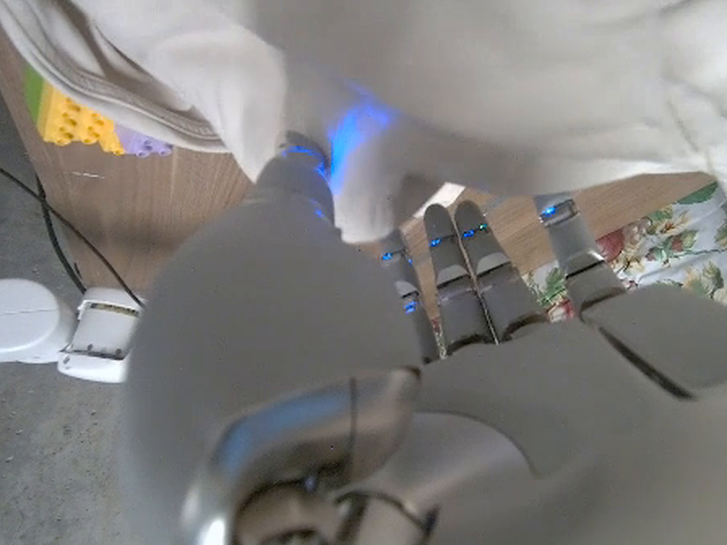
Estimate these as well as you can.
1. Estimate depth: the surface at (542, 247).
59.1 cm
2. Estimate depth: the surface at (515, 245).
57.3 cm
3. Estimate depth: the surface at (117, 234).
46.7 cm
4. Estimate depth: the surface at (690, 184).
44.7 cm
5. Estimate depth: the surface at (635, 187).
44.3 cm
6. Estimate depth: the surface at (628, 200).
47.0 cm
